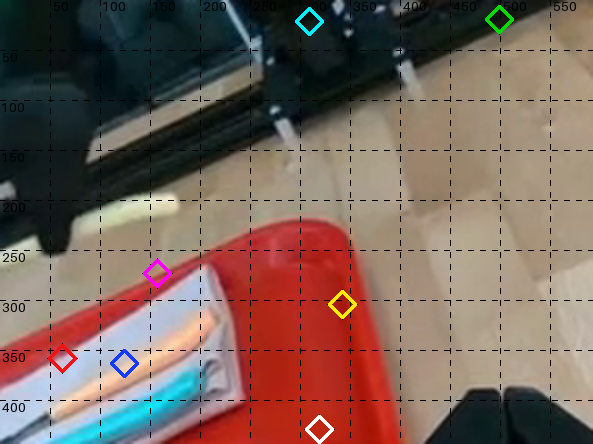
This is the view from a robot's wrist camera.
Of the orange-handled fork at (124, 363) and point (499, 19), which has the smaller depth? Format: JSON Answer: {"value": "orange-handled fork at (124, 363)"}
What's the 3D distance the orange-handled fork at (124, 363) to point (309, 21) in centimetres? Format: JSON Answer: {"value_cm": 30.8}
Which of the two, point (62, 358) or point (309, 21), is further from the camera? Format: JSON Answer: {"value": "point (309, 21)"}
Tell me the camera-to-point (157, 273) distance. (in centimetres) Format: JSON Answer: {"value_cm": 55.3}
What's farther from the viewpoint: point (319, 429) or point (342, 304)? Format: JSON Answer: {"value": "point (342, 304)"}
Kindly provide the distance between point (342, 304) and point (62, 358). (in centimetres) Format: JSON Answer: {"value_cm": 19.1}
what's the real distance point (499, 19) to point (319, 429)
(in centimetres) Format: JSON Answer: {"value_cm": 39.6}
